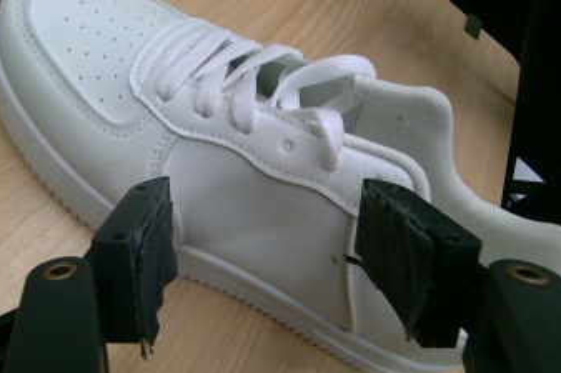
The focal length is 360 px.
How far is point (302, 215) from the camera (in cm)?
12.9
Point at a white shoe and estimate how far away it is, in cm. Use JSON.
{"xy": [125, 109], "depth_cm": 13.6}
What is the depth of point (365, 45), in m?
0.328
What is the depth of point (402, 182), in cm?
9.8
